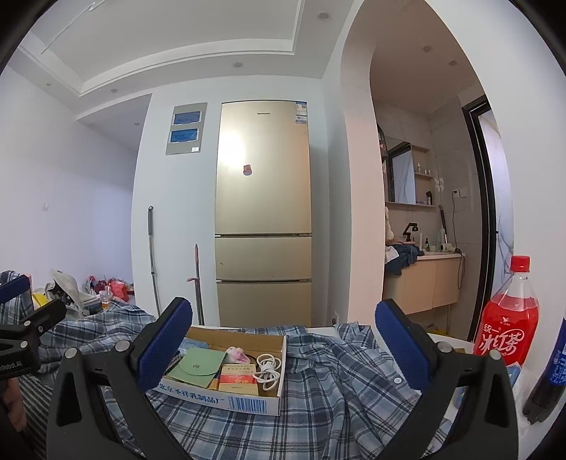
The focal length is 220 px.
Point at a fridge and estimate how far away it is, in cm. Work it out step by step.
Location: (264, 229)
Edges: (215, 213), (311, 213)
Size in the image = 311 - 215 = 96 px
Real size: about 51.7 cm
Distance = focal length * real size / size in the image = 220 * 51.7 / 96 = 118.5 cm
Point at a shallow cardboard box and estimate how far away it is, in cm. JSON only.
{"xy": [221, 339], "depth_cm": 40.0}
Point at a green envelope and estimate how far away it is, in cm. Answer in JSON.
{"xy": [197, 368], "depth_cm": 28.1}
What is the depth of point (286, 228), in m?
1.16
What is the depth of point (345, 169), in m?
1.32
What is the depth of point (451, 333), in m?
1.44
